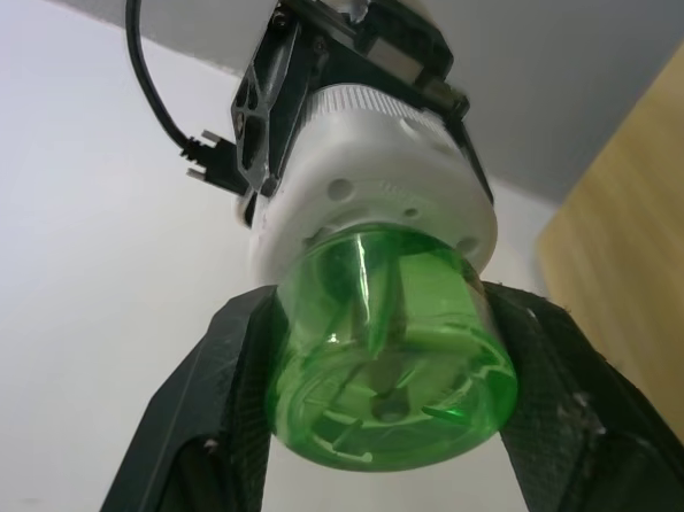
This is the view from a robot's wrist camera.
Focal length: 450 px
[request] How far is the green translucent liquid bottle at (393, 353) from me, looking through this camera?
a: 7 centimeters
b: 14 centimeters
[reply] a
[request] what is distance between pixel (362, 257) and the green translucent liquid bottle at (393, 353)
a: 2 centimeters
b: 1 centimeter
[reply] a
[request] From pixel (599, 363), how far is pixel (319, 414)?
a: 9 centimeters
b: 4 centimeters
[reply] b
